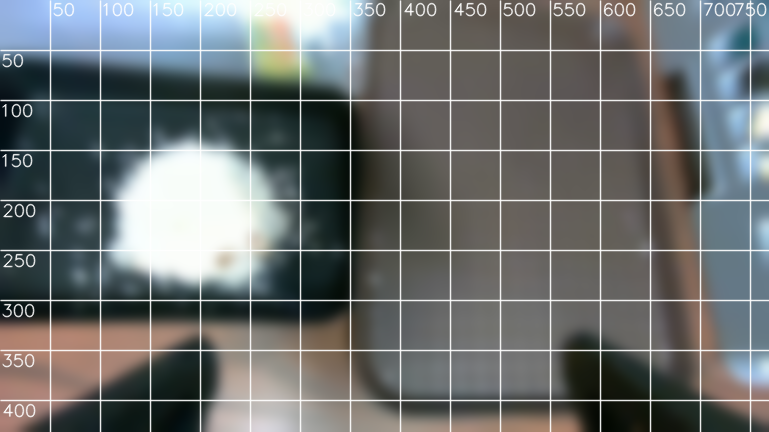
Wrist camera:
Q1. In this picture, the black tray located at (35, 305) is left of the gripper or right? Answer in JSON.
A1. {"estimate": "left"}

